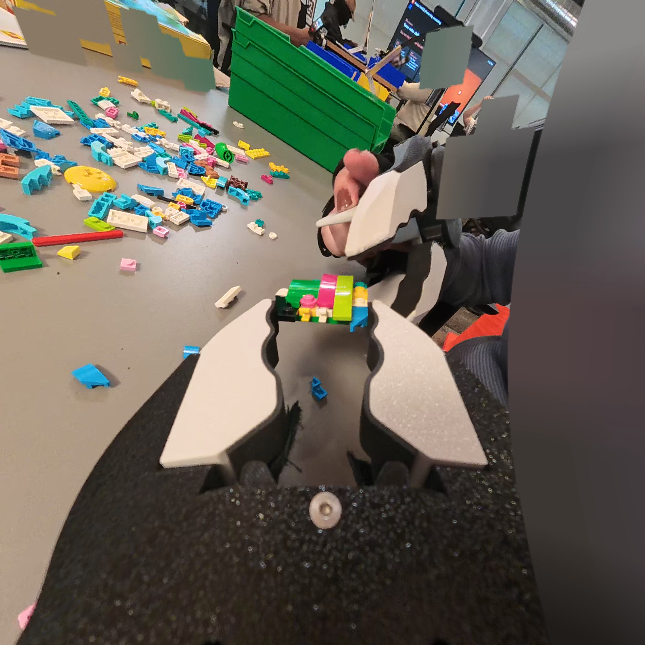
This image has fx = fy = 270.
Could you work out the distance between the small lego assembly @ [324, 300] and the green bin @ [300, 90]?
Roughly 50.5 cm.

Could you work out the distance between the point at [155, 135] and the point at [185, 413]?
Roughly 36.7 cm.

Could you work out the distance between the point at [2, 477] and the point at [330, 175]?
Roughly 54.9 cm.

Could you work out the distance between the point at [317, 151] and the point at [459, 98]?
Roughly 525.7 cm.

what depth is the small lego assembly @ [324, 300] at
It's about 12.5 cm away.

Seen from the camera, which is farther off, the green bin @ [300, 90] or the point at [185, 413]?
The green bin @ [300, 90] is further.

For this image, is the point at [330, 175] less than 70 cm away from the camera? (yes/no)
yes

